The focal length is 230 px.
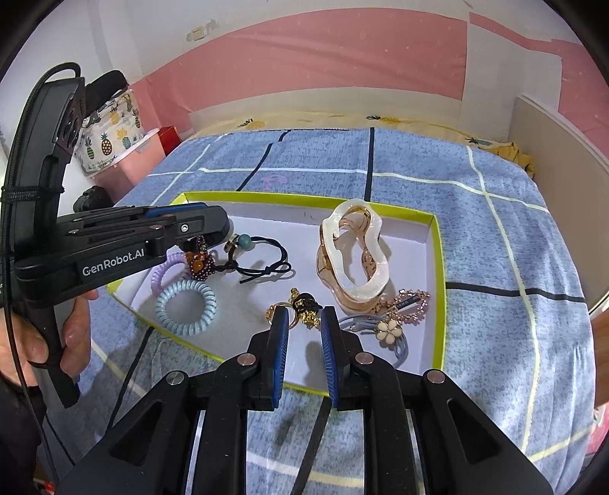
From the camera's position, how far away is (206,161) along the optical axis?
0.375 meters

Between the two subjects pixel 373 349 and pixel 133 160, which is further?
pixel 133 160

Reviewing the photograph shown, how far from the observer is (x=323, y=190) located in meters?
0.265

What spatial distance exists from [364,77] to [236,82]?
2.475 feet

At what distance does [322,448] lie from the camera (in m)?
0.106

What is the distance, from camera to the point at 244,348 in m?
0.156

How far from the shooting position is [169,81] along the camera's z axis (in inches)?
44.15

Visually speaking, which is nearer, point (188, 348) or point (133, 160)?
point (188, 348)

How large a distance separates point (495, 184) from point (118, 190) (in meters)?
1.670

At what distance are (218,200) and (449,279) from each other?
0.244 metres

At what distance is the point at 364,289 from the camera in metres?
0.139

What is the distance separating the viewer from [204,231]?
5.91 inches

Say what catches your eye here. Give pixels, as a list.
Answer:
- lilac spiral tie (161, 272)
- light blue spiral tie (186, 304)
- gold chain clip (411, 304)
- pineapple-print box (110, 133)
- flower hair tie (388, 329)

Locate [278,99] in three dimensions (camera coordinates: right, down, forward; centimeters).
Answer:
(-13.9, -89.7, 112.7)

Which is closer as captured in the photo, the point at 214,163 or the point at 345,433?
the point at 345,433

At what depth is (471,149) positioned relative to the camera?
0.936ft

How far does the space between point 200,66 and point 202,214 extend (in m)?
1.576

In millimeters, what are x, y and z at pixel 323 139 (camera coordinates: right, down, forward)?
(32, -182, 332)
